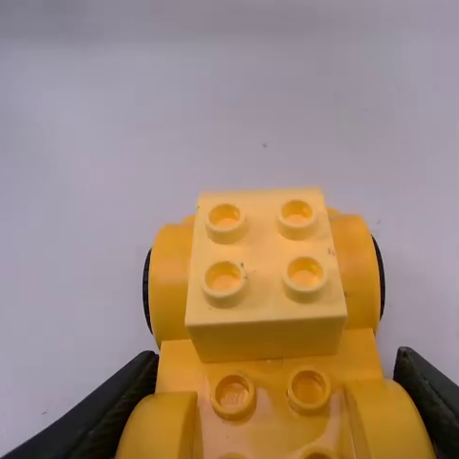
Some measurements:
Gripper needs to face the block near [267, 298]. What's the shift across and up/down?
Answer: Left 0.002 meters; up 0.029 meters
What's the approach distance from the fingertips to the black wheel near [145, 270]?
Answer: 0.012 meters
Before approaching the black wheel near [145, 270], how far must I move horizontally and vertically to be lined up?
Answer: Left 0.034 meters; up 0.022 meters
